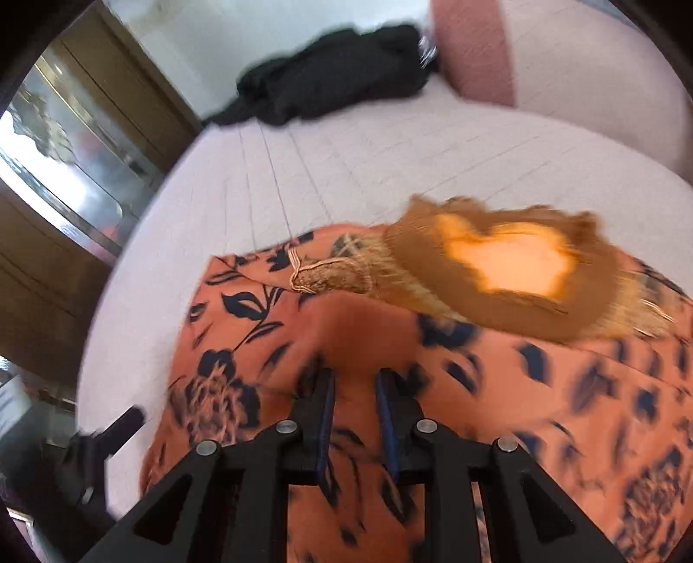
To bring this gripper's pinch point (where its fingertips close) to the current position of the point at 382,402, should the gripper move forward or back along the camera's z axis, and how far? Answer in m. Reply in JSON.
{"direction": "back", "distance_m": 0.034}

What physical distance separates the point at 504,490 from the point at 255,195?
0.315m

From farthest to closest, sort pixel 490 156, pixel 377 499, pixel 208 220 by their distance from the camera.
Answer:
pixel 208 220
pixel 490 156
pixel 377 499

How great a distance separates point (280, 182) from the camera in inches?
10.40

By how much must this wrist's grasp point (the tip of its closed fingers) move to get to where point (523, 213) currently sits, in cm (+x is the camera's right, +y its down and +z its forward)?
(12.1, -10.2, 2.3)

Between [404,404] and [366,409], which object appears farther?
[366,409]

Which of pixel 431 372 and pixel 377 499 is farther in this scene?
pixel 431 372

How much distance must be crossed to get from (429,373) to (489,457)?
51 millimetres

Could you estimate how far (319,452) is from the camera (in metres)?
0.071

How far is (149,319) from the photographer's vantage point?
0.247 m

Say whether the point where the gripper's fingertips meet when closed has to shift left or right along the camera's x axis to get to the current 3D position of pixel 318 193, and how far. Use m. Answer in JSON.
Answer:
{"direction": "left", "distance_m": 0.031}

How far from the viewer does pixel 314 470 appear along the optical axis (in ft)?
0.213

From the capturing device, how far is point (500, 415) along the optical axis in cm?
9.6

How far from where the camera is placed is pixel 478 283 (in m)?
0.131

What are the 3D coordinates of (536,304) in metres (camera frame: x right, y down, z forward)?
(0.099, -0.001, 0.118)

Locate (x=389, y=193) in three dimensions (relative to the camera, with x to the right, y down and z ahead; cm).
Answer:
(3.2, -9.4, 21.0)

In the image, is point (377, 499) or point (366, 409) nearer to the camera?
point (377, 499)

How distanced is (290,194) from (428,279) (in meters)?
0.179

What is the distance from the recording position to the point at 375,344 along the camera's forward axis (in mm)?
121

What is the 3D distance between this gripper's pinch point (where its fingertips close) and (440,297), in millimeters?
61

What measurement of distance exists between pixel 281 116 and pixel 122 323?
37.6 cm

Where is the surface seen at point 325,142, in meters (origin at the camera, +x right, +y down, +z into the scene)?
(-0.029, -0.192, 0.272)

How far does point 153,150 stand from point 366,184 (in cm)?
86.4

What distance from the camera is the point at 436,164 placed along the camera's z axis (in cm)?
21.2

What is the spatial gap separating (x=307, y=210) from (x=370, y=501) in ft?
0.734

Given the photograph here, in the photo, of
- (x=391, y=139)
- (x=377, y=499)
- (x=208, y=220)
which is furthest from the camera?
(x=208, y=220)

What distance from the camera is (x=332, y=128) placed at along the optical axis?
0.926ft
